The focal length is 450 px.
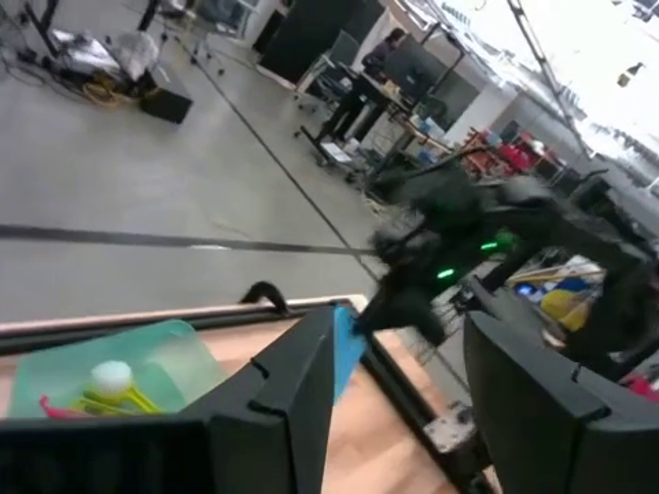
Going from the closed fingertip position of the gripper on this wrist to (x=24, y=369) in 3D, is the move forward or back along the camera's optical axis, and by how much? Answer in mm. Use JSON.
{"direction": "forward", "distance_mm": 334}

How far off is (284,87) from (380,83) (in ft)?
7.145

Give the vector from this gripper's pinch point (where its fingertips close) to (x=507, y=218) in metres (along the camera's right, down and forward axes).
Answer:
(0.174, -0.051, 0.361)

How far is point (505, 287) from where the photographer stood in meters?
1.268

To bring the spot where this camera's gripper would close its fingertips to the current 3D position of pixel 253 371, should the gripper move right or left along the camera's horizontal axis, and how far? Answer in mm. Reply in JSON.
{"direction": "left", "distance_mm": 31}

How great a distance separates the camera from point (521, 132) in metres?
4.795

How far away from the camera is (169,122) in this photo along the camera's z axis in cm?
318.6

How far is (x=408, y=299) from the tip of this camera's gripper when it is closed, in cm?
35.8

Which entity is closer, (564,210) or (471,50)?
(564,210)

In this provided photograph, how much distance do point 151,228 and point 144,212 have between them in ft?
0.400

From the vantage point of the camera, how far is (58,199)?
1.974m

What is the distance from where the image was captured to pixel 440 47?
16.508ft

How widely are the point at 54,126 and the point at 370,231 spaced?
96.25 inches

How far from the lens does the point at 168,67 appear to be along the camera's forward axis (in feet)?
11.033

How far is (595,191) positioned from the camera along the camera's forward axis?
1.010 m

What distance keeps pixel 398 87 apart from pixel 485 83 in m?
1.322

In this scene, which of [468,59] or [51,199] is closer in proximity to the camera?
[51,199]

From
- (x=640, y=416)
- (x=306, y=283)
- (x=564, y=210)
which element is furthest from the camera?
(x=306, y=283)

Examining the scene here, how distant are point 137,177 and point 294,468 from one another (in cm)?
262.6

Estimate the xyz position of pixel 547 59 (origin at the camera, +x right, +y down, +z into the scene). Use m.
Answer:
(2.301, -1.983, 4.516)

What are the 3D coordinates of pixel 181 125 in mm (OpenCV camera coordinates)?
(-1047, -869, 3271)

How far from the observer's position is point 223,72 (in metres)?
4.923

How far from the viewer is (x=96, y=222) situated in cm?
200.3

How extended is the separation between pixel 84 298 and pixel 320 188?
8.467ft

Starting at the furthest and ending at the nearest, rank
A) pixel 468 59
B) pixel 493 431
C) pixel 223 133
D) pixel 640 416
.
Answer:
pixel 468 59 → pixel 223 133 → pixel 493 431 → pixel 640 416

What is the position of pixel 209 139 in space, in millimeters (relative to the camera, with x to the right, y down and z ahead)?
(-888, -804, 3402)
